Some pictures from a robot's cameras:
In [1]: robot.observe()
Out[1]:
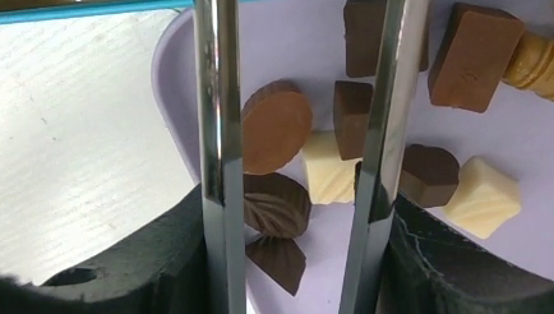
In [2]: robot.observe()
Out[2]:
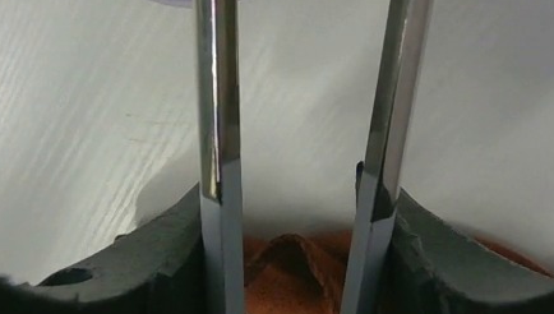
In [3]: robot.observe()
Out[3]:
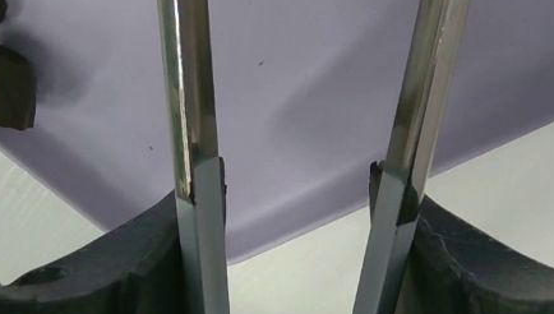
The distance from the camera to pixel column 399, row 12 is 14.2 centimetres.
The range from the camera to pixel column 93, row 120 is 18.1 centimetres.
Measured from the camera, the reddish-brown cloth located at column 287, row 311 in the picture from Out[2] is 19.6 centimetres away.
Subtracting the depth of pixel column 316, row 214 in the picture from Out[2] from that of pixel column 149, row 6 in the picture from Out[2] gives -4.2 centimetres.
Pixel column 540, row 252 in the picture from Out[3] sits 19.8 centimetres from the camera.
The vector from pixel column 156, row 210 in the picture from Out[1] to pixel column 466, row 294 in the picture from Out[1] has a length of 20.0 centimetres.
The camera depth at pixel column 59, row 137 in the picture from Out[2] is 20.5 centimetres.
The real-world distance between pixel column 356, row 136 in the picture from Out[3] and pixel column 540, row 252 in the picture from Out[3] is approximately 8.6 centimetres.
